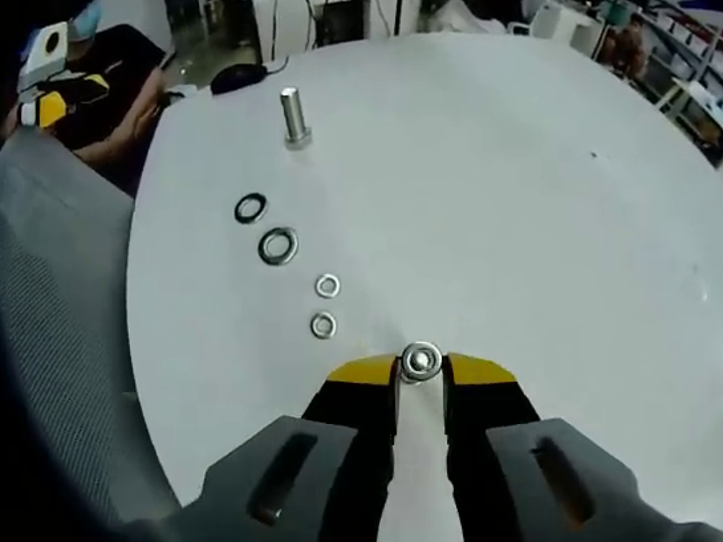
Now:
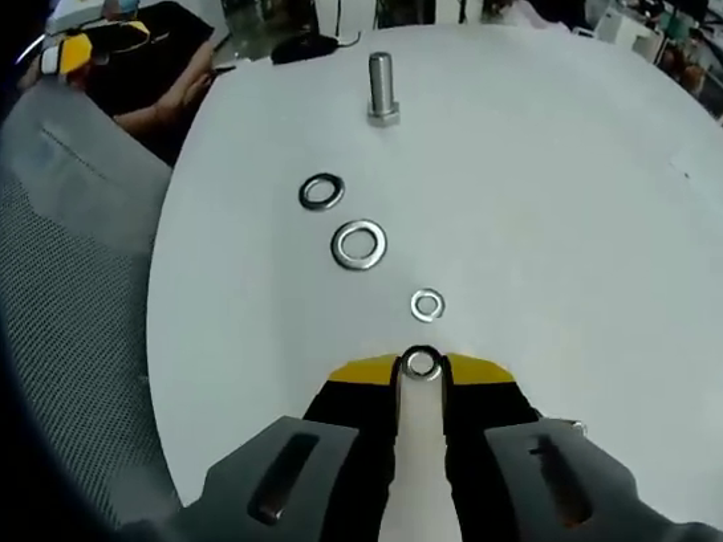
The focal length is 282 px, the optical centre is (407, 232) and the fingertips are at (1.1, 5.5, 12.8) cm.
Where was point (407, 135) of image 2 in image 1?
[324, 154]
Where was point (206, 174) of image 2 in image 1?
[162, 202]
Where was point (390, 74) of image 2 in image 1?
[299, 106]
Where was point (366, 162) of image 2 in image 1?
[287, 182]
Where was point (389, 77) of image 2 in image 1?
[298, 108]
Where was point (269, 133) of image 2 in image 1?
[210, 162]
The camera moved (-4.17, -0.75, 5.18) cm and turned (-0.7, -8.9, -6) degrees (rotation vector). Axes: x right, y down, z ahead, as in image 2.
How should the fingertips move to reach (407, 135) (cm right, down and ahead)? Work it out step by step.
Same point in image 1: (324, 154)
Lens distortion: too large to triangulate
Depth by eye ≈ 24.1 cm
Right of the camera ≈ 0.0 cm
Down from the camera ≈ -8.6 cm
From the fingertips = (right, down, depth) − fingertips = (0.0, -8.6, 24.1) − (1.1, 5.5, 12.8) = (-1.1, -14.1, 11.3) cm
Between the fingers? no
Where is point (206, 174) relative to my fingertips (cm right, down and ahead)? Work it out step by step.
Same point in image 1: (162, 202)
Lens distortion: too large to triangulate
Depth by eye ≈ 22.5 cm
Right of the camera ≈ -20.3 cm
Down from the camera ≈ -5.8 cm
From the fingertips = (right, down, depth) − fingertips = (-20.3, -5.8, 22.5) − (1.1, 5.5, 12.8) = (-21.4, -11.3, 9.7) cm
Between the fingers? no
